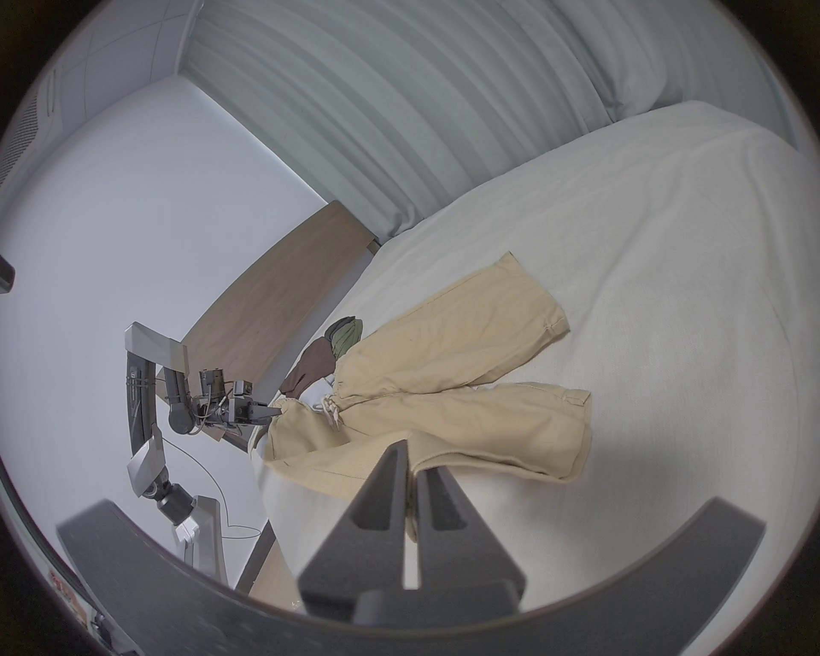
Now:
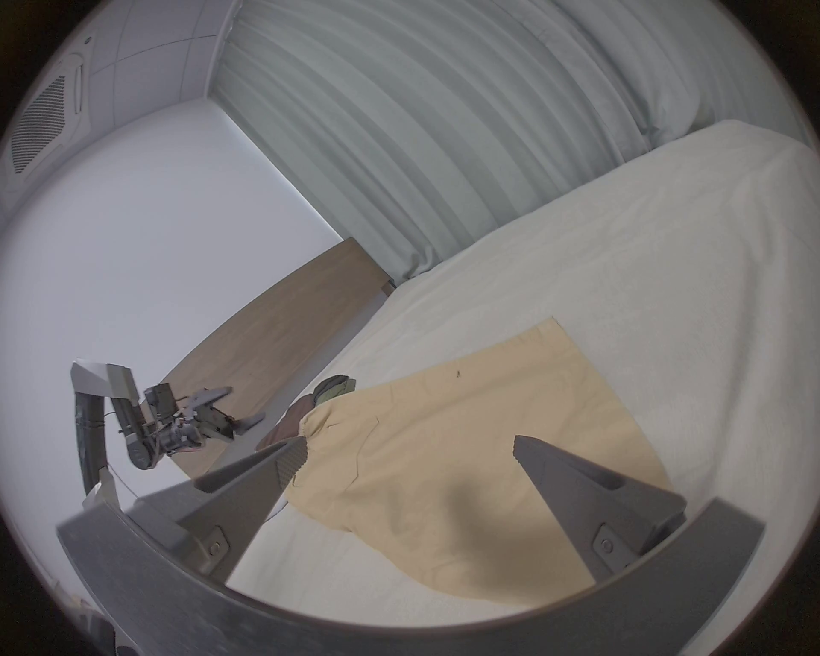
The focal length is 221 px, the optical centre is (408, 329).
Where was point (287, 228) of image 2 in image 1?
[273, 195]
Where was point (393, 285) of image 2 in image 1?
[378, 243]
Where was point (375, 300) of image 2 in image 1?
[362, 258]
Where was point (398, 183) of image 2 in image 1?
[381, 148]
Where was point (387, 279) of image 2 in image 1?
[372, 238]
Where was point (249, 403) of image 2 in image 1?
[260, 359]
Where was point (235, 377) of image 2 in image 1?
[244, 337]
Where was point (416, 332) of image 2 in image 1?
[409, 276]
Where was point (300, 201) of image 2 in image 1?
[283, 169]
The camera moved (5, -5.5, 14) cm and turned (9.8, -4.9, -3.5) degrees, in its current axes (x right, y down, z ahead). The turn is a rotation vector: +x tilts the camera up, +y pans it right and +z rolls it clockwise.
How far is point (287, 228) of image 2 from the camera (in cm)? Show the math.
Same point in image 1: (273, 195)
Lens distortion: too large to triangulate
Estimated depth ≈ 118.7 cm
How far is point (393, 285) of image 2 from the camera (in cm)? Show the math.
Same point in image 1: (378, 243)
Lens distortion: small
Corrected for the turn = (378, 243) rotated by (-9.8, 4.9, 3.5) degrees = (402, 284)
Shift in x = 402 − 393 = 9 px, too small to triangulate
Estimated depth ≈ 144.7 cm
